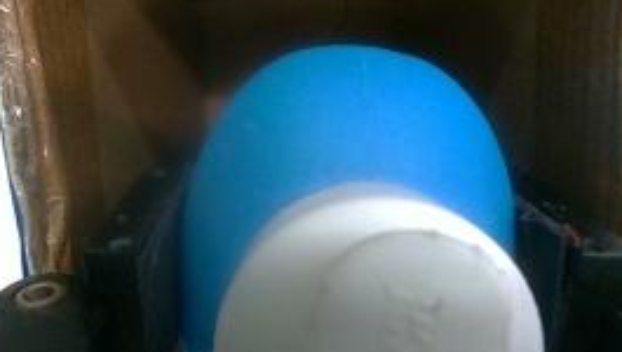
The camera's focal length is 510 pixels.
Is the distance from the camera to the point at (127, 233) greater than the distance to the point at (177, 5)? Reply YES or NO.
NO.

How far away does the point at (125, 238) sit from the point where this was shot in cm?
About 7.0 cm.

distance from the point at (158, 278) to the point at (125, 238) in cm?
About 0.8 cm.

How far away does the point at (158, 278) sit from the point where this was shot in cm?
About 7.4 cm.

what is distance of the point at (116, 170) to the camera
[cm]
About 9.0 cm.

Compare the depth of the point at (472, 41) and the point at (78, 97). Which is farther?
The point at (472, 41).

